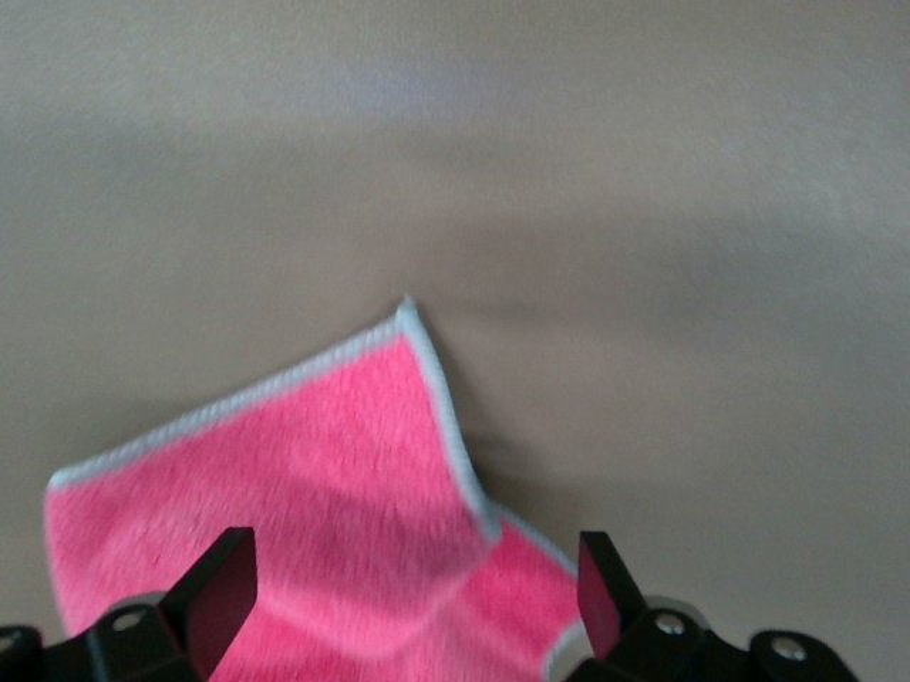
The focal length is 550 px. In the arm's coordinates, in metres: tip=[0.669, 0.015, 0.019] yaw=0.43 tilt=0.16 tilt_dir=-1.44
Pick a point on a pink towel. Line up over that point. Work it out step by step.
Pink towel: at (400, 576)
Where the gripper would land: (422, 542)
Offset right in the image ≈ -0.006 m
Offset up in the image ≈ -0.011 m
Image right, in the arm's axes = (cos(yaw), sin(yaw)) = (cos(0.43), sin(0.43)) = (0.909, 0.417)
Image up, in the arm's axes = (-sin(yaw), cos(yaw)) = (-0.417, 0.909)
Move = offset right × image right + offset up × image up = -0.006 × (0.909, 0.417) + (-0.011) × (-0.417, 0.909) = (-0.001, -0.013) m
Target = tip + move = (0.669, 0.015) + (-0.001, -0.013) = (0.668, 0.002) m
Length of the move = √((-0.001)² + (-0.013)²) = 0.013 m
Lined up already (within 0.02 m)? 0.013 < 0.02, so yes
